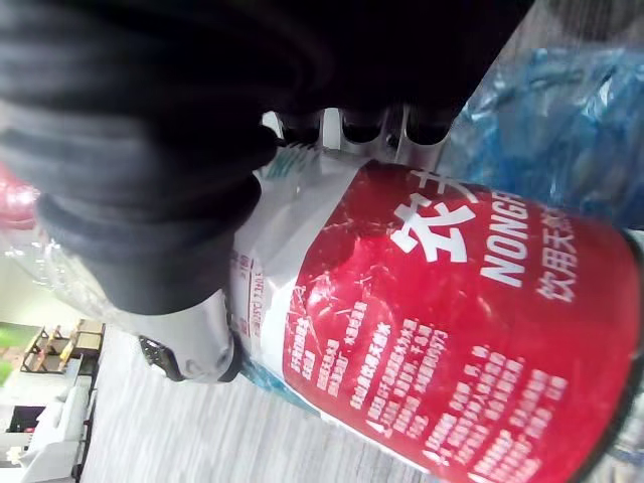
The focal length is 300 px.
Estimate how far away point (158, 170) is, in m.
0.04
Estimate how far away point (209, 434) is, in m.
1.00
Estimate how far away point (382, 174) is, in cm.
7.1
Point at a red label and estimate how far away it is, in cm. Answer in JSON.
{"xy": [464, 326], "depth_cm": 5.2}
